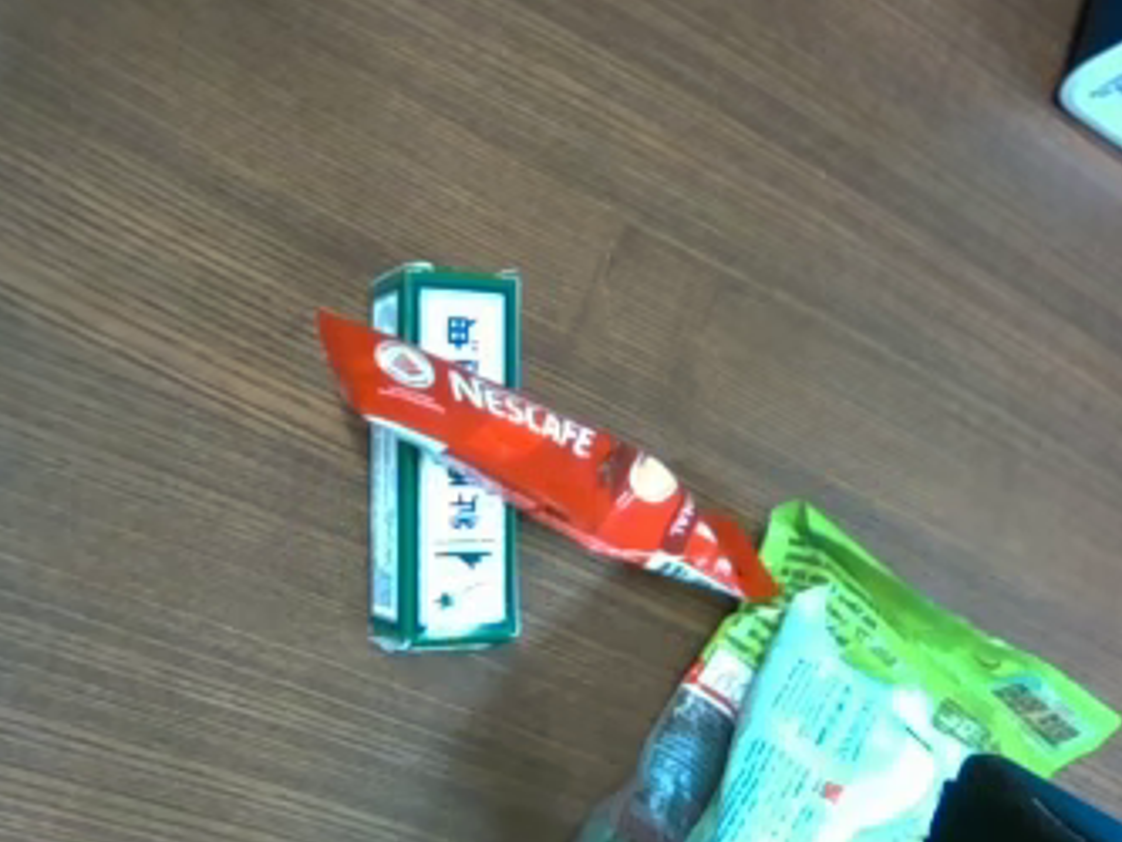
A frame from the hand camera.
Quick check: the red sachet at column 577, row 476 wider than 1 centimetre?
yep
